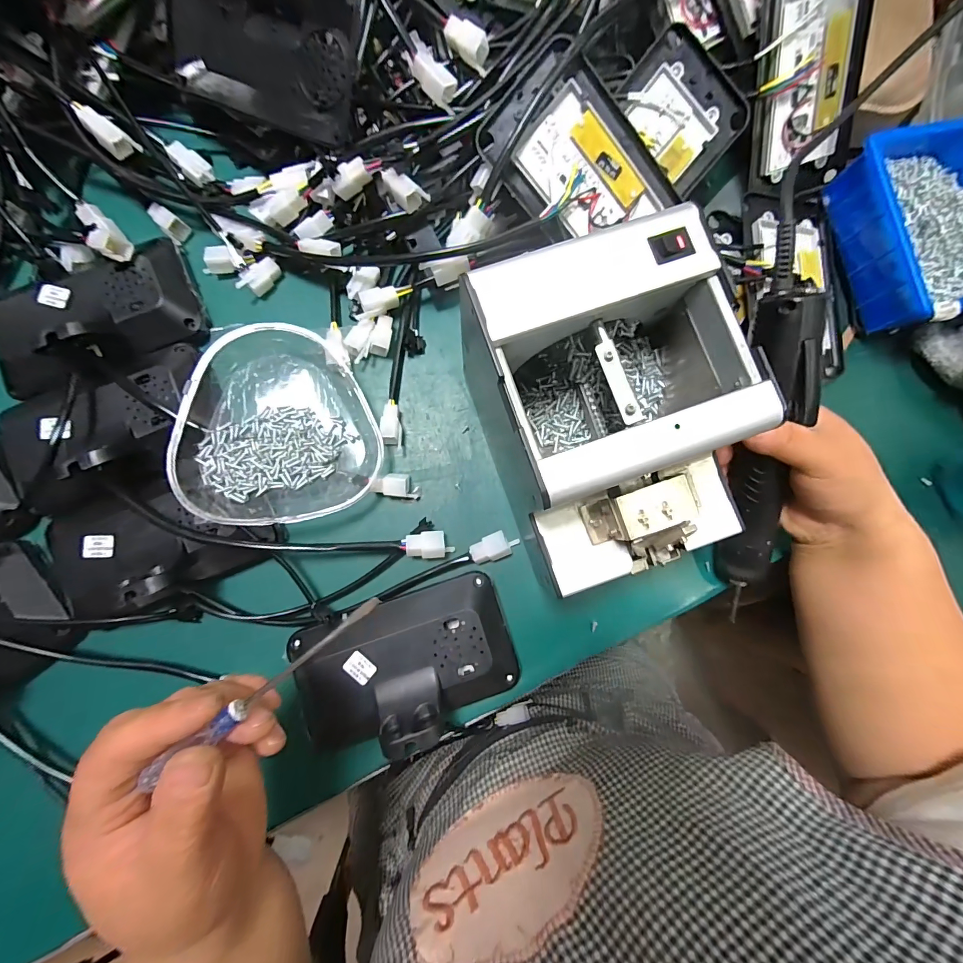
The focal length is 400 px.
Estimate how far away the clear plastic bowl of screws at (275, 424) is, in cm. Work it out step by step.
Edges: (166, 451), (385, 451)
Physical size across the view ≈ 16.3 cm
Apparent size = 385 − 166 = 219 px
Distance from the camera = focal length × physical size / apparent size = 400 × 16.3 / 219 = 29.8 cm
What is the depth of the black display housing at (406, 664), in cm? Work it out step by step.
Edges: (302, 715), (509, 636)
Physical size across the view ≈ 15.9 cm
Apparent size = √((509 − 302)² + (715 − 636)²) = 222 px
Distance from the camera = focal length × physical size / apparent size = 400 × 15.9 / 222 = 28.6 cm
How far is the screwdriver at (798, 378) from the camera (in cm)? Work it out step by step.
Edges: (796, 221), (730, 619)
Physical size across the view ≈ 27.0 cm
Apparent size = √((796 − 730)² + (619 − 221)²) = 403 px
Distance from the camera = focal length × physical size / apparent size = 400 × 27.0 / 403 = 26.8 cm
